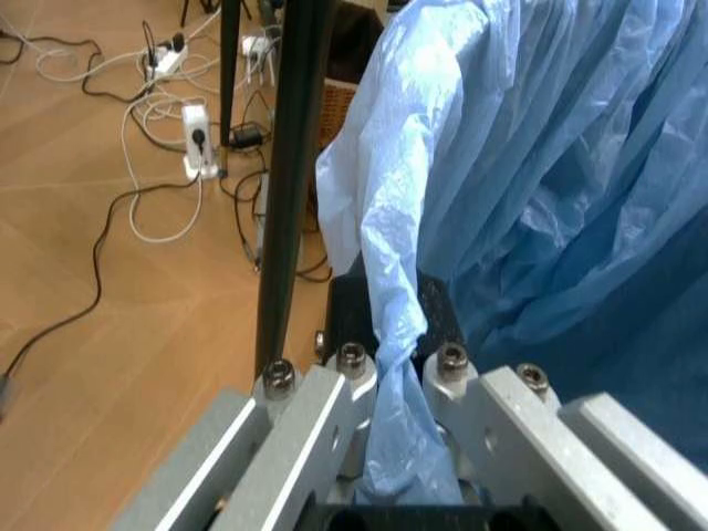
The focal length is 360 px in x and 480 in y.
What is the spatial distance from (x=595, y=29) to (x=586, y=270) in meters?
0.088

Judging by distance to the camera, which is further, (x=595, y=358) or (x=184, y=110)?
(x=184, y=110)

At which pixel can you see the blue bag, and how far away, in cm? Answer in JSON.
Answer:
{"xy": [531, 178], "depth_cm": 16.1}

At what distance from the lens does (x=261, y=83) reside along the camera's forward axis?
4.884 ft

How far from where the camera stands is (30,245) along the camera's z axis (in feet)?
2.966

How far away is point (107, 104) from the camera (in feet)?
4.102

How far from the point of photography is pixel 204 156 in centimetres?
112.0

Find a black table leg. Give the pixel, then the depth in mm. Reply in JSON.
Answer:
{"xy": [294, 166], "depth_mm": 372}

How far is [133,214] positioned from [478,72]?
1126 mm

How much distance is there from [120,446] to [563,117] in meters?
0.847

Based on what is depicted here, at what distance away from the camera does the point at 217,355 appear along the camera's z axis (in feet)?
2.778

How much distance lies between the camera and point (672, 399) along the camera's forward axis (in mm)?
180

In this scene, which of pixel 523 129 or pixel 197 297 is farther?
pixel 197 297

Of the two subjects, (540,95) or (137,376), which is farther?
(137,376)

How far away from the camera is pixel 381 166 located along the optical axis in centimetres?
9.2

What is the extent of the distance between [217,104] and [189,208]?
0.457 m

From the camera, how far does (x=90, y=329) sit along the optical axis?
2.695 feet

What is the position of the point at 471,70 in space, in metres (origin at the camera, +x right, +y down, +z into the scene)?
(0.039, -0.048, 0.116)

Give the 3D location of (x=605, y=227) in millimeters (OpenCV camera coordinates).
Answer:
(120, -14, 168)
